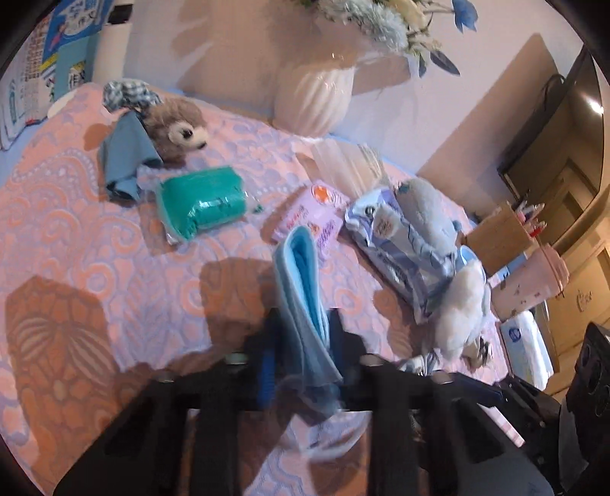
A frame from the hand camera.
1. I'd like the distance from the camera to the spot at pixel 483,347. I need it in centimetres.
17.3 centimetres
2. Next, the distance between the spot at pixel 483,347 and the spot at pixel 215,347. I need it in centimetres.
24.4 centimetres
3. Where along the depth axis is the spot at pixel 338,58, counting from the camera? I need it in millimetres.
198 millimetres
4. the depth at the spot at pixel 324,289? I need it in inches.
6.2 inches
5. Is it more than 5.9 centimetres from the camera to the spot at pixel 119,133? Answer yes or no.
Yes
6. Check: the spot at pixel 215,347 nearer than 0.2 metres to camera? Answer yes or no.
Yes
